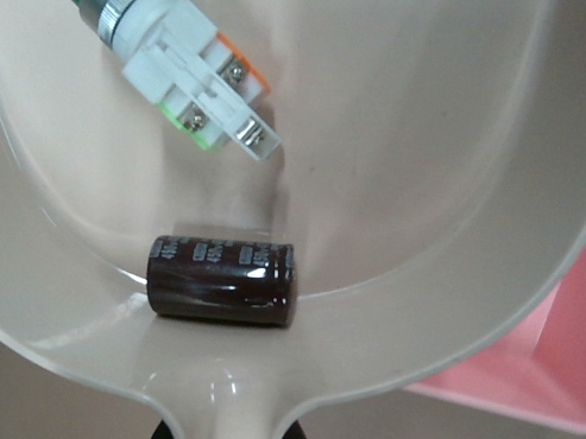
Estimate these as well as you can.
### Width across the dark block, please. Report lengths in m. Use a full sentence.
The breadth of the dark block is about 0.031 m.

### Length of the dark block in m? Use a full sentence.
The maximum extent of the dark block is roughly 0.056 m.

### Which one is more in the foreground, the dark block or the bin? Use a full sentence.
Of the dark block and the bin, the lower depth value goes to the dark block.

